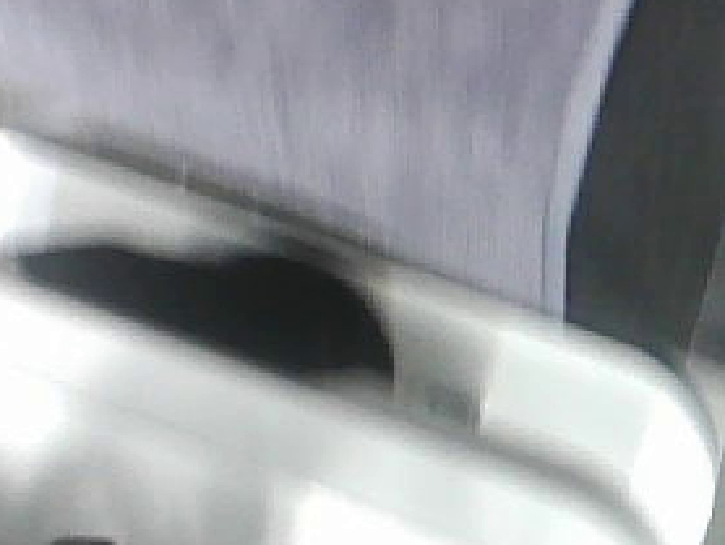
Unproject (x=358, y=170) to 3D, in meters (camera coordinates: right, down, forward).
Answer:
(-0.001, -0.022, 0.287)

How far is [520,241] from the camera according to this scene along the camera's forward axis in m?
0.277

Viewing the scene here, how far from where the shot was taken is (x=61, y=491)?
1.720 feet

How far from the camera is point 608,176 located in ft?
0.877

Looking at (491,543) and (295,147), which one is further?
(491,543)

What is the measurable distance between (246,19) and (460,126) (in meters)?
0.052

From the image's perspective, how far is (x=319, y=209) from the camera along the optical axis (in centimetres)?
29.2

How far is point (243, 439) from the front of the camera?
0.495 metres

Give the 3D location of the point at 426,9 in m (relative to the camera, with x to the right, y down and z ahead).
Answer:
(0.013, -0.055, 0.272)

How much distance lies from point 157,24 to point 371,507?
0.239 metres

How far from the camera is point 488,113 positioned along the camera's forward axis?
273 mm

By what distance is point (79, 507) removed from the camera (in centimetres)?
52.2

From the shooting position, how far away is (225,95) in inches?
11.56

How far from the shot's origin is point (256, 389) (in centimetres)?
49.5

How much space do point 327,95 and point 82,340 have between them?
257mm

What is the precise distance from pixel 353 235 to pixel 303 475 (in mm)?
214

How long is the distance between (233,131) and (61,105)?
0.044 meters

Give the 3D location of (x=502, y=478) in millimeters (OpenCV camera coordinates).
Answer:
(51, 75, 472)

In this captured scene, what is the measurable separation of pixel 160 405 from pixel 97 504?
0.049m
